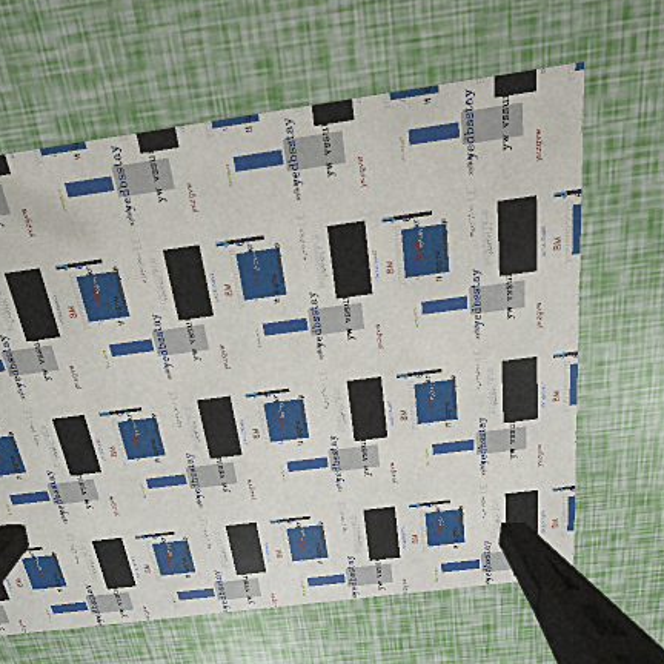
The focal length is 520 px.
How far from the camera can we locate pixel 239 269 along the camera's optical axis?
0.192 metres

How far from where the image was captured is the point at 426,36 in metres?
0.173

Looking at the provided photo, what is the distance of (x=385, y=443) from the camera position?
21.6 cm

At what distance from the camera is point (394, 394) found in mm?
209

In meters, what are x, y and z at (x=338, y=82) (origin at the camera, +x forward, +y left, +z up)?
(0.176, -0.002, 0.083)

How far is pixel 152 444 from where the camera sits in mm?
212

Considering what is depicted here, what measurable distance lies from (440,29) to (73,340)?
0.562 feet

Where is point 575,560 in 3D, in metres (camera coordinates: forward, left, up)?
(0.237, -0.109, -0.103)

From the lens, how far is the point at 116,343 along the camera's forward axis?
0.651 feet

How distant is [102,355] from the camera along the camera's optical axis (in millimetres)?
200

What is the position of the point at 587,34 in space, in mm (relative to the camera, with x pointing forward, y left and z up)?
(175, -82, 96)

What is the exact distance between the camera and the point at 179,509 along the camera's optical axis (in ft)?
0.726

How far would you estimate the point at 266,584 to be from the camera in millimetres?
235

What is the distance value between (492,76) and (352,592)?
0.218m
